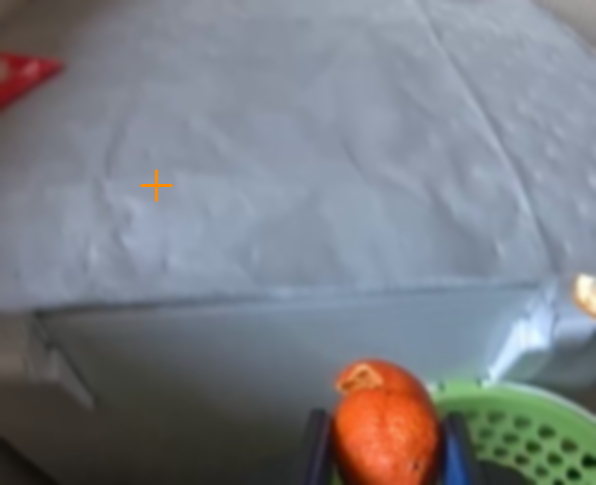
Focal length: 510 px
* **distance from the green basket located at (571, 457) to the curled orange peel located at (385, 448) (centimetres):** 31.4
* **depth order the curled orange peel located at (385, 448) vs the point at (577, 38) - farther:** point at (577, 38)
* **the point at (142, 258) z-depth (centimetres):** 19.7
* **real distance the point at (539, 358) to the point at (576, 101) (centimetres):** 17.6
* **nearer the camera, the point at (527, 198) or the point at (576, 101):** point at (527, 198)
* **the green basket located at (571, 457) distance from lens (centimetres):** 32.0
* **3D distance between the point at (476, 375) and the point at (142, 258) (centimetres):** 23.8
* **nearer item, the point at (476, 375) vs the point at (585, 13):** point at (476, 375)
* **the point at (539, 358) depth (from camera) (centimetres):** 28.3
